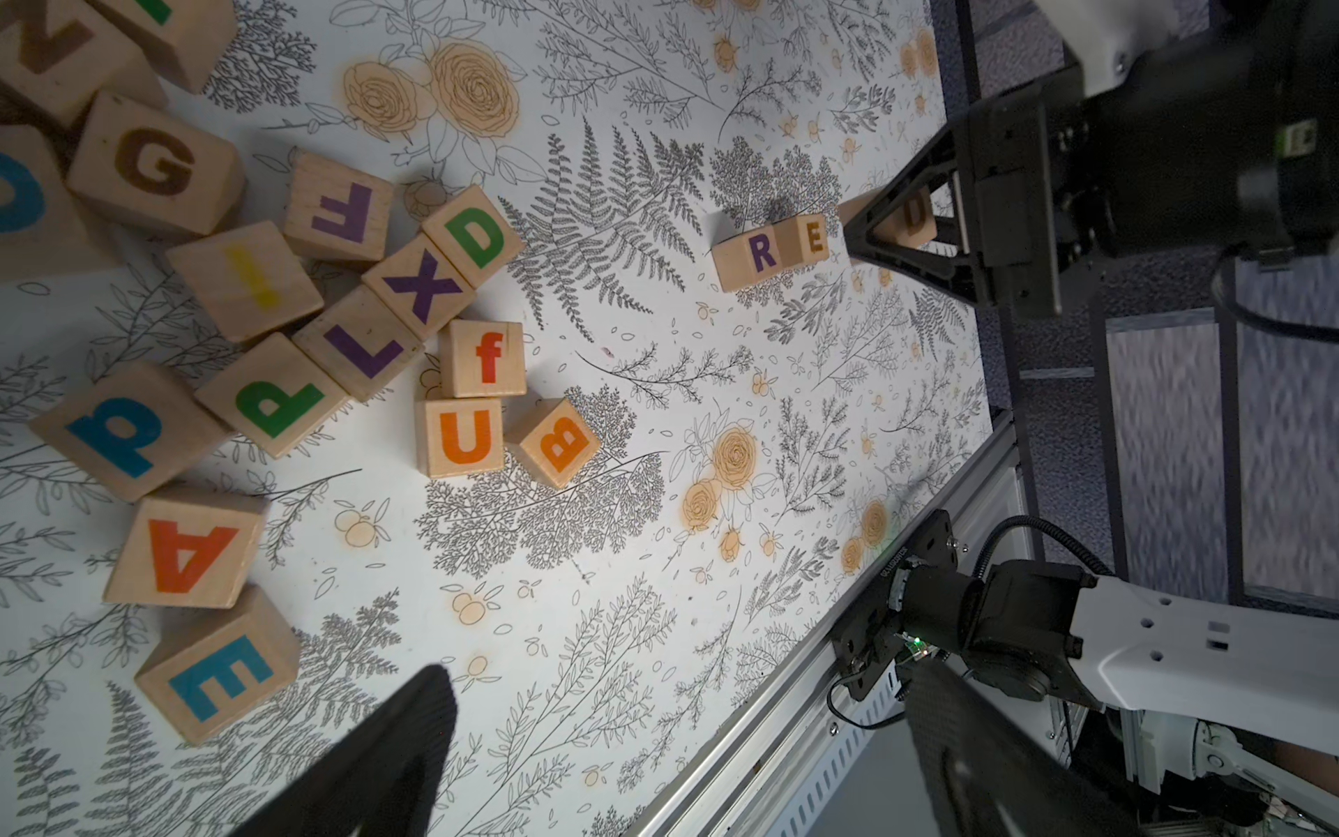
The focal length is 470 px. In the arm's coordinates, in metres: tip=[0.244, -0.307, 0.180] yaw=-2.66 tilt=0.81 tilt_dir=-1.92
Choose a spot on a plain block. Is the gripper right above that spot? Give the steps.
Plain block: at (248, 280)
Going straight down, the gripper lands at: (468, 541)
Offset right in the picture ≈ -0.077 m
Offset up in the picture ≈ 0.094 m
Picture right, in the arm's axes = (cos(yaw), sin(yaw)) = (cos(-2.66), sin(-2.66)) = (-0.886, -0.463)
Picture up, in the arm's axes = (-sin(yaw), cos(yaw)) = (0.463, -0.886)
Move = offset right · picture right + offset up · picture up = -0.077 · (-0.886, -0.463) + 0.094 · (0.463, -0.886) = (0.112, -0.048) m
New position = tip + move = (0.244, -0.307) + (0.112, -0.048) = (0.356, -0.355) m
Length of the move = √(0.112² + (-0.048)²) = 0.122 m
Lined up (within 0.02 m)? 0.122 ≥ 0.02, so no
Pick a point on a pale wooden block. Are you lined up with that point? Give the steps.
Pale wooden block: at (272, 393)
Going straight down, the gripper lands at: (468, 541)
Offset right in the picture ≈ -0.070 m
Offset up in the picture ≈ 0.060 m
Picture right, in the arm's axes = (cos(yaw), sin(yaw)) = (cos(-2.66), sin(-2.66)) = (-0.886, -0.463)
Picture up, in the arm's axes = (-sin(yaw), cos(yaw)) = (0.463, -0.886)
Move = offset right · picture right + offset up · picture up = -0.070 · (-0.886, -0.463) + 0.060 · (0.463, -0.886) = (0.090, -0.021) m
New position = tip + move = (0.244, -0.307) + (0.090, -0.021) = (0.334, -0.328) m
Length of the move = √(0.090² + (-0.021)²) = 0.092 m
Lined up (within 0.02 m)? 0.092 ≥ 0.02, so no
